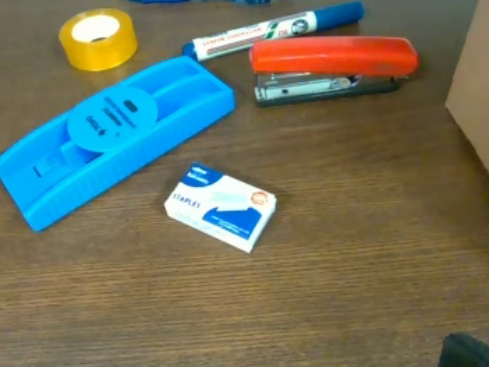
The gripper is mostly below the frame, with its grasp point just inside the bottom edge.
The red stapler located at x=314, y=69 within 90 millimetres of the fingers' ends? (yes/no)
No.
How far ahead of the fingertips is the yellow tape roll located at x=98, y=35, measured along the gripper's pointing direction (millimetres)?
284 millimetres.
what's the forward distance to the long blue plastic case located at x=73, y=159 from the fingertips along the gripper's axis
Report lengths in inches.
6.7 inches.
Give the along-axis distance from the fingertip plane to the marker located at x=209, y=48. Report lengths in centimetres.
26.3 centimetres.
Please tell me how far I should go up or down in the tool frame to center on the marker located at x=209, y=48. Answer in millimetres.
26 millimetres up.
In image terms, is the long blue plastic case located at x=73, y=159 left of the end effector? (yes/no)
Yes.
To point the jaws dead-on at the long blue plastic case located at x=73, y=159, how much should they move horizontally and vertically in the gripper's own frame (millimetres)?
86 millimetres to the left; 22 millimetres down.
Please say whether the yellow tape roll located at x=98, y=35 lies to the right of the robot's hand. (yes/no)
No.
